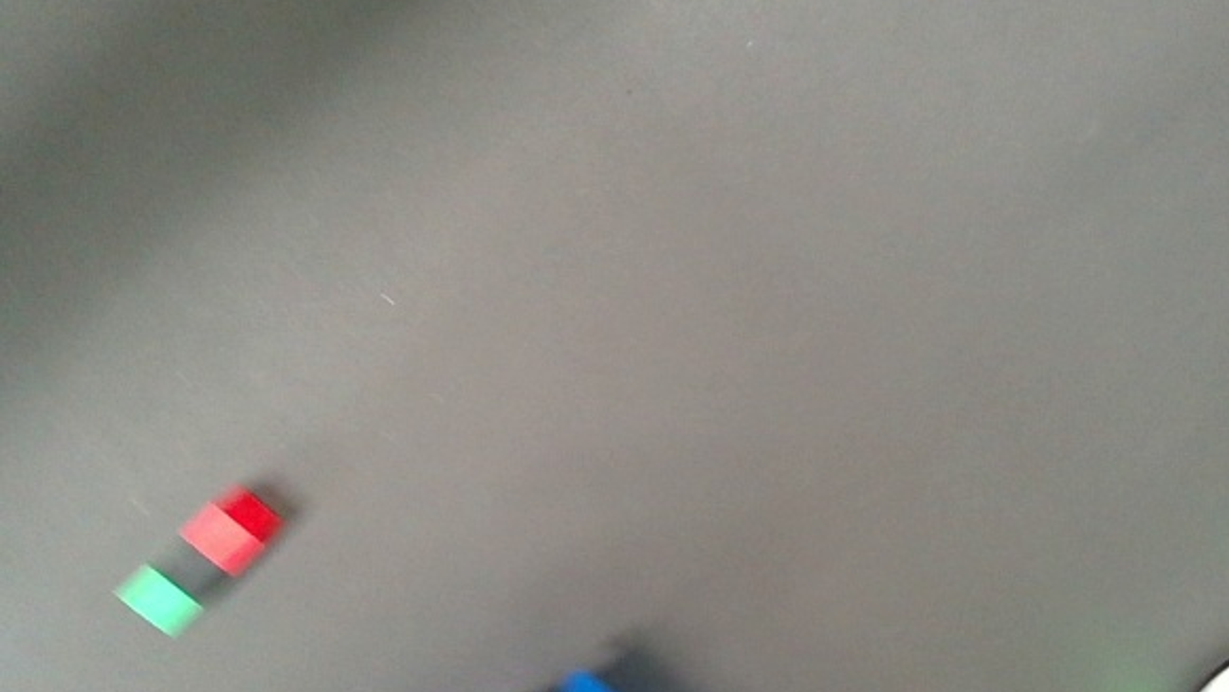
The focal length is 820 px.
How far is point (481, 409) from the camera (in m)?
0.551
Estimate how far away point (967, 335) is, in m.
0.551
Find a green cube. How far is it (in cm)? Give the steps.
Pixel: (153, 595)
Edges: (131, 578), (187, 623)
Apparent size = √((187 - 131)² + (623 - 578)²) = 72 px
Real size ≈ 5.0 cm
Distance from the camera = focal length × real size / apparent size = 820 × 5.0 / 72 = 56.9 cm
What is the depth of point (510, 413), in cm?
55.3
